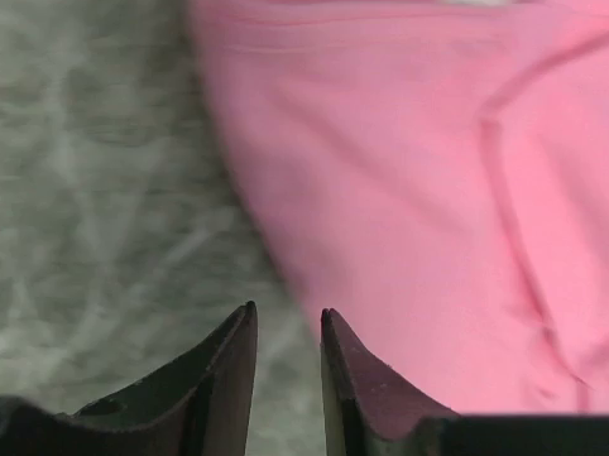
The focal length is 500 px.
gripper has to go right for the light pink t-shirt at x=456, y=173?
yes
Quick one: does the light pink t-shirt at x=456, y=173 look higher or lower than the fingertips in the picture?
The light pink t-shirt at x=456, y=173 is higher in the picture.
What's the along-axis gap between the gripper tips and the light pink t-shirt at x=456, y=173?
7.1 cm along the approach axis.
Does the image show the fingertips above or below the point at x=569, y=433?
In the image, the fingertips are above the point at x=569, y=433.
